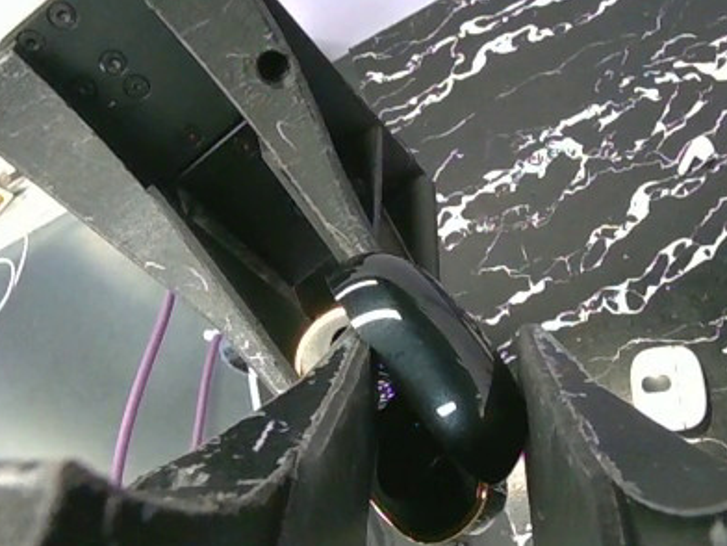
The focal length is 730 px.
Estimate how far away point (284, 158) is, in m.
0.165
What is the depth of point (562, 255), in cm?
55.4
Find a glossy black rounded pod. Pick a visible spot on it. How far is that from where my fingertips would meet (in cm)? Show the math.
Where the fingertips would meet: at (447, 333), depth: about 14.9 cm
Glossy black rounded pod: at (451, 377), depth: about 13.0 cm
Ahead = object depth - fingertip depth = 13.0 - 14.9 = -1.9 cm
Right of the fingertips: about 0.1 cm
Down from the fingertips: about 0.6 cm
Distance = sqrt(ahead^2 + right^2 + down^2) = sqrt((-1.9)^2 + 0.1^2 + 0.6^2) = 2.0 cm
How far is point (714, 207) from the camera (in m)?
0.527
